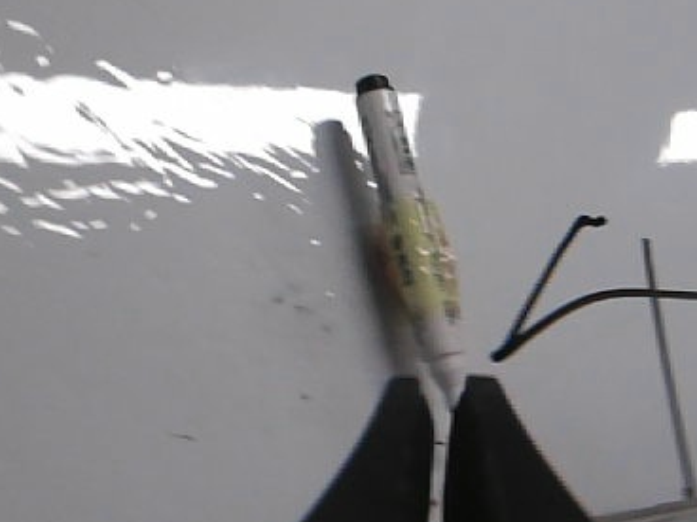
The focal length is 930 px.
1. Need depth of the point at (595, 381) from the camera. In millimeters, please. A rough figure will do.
about 372 mm
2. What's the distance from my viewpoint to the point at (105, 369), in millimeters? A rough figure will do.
about 298 mm
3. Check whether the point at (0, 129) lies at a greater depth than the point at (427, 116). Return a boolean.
false
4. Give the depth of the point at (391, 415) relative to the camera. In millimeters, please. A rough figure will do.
about 102 mm
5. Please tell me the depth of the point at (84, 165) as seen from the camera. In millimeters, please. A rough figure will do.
about 314 mm
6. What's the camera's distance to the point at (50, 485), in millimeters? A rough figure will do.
about 283 mm
